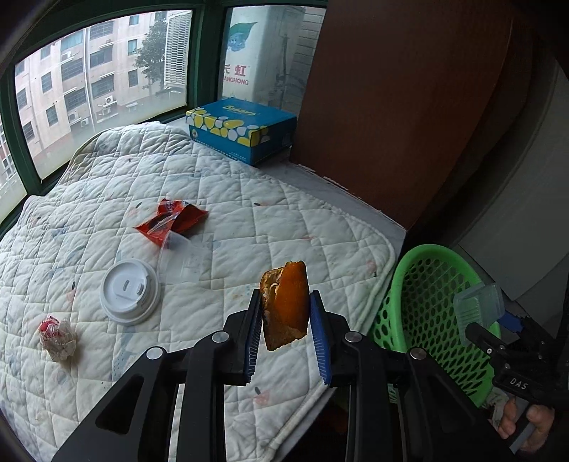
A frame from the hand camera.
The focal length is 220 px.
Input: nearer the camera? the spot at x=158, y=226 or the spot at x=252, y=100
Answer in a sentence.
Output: Between the spot at x=252, y=100 and the spot at x=158, y=226, the nearer to the camera turns out to be the spot at x=158, y=226.
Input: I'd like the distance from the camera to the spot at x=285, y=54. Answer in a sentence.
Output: The z-distance from the camera to the spot at x=285, y=54 is 70.5 centimeters.
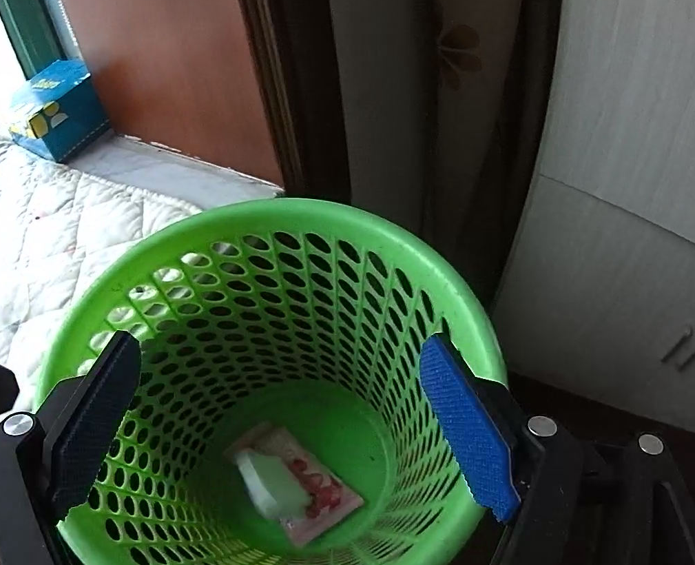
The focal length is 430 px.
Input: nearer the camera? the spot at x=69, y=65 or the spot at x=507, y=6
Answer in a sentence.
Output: Between the spot at x=507, y=6 and the spot at x=69, y=65, the nearer to the camera turns out to be the spot at x=507, y=6.
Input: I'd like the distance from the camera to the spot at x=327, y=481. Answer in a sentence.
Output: The z-distance from the camera to the spot at x=327, y=481 is 37.5 centimeters.
